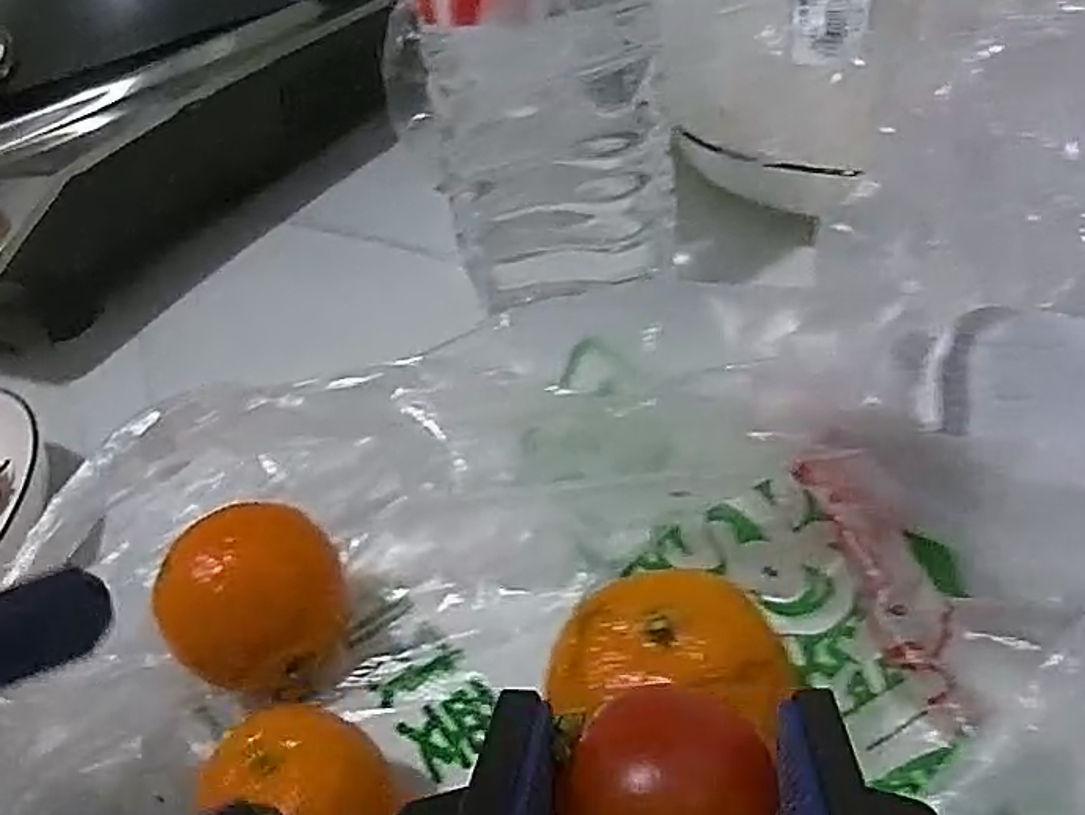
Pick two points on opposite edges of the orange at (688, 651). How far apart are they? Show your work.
Actual span ≈ 4.0 cm
Opposite edges: (561, 634), (790, 666)
Apparent span = √((790 - 561)² + (666 - 634)²) = 231 px
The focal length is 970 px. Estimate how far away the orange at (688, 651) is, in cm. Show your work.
Distance = focal length × actual span / apparent span = 970 × 4.0 / 231 = 16.8 cm
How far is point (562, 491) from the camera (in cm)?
22.8
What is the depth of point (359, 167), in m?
0.485
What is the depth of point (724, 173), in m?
0.345
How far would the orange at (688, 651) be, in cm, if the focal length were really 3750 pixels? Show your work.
Distance = focal length × actual span / apparent span = 3750 × 4.0 / 231 = 64.9 cm
